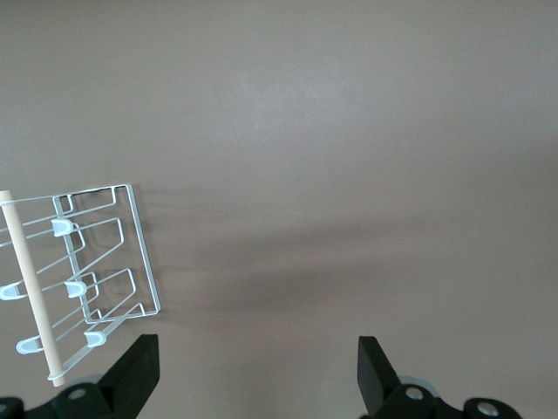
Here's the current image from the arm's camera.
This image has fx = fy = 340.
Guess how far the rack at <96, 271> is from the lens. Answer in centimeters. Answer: 57.8
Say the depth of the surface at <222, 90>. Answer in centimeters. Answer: 51.8
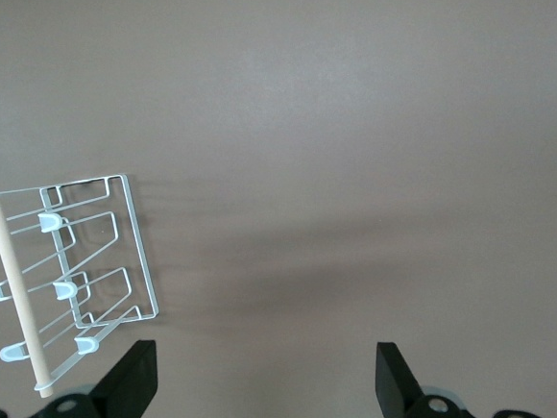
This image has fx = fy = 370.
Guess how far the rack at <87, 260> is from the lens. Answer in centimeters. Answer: 56.0
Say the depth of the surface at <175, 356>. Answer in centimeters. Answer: 60.4
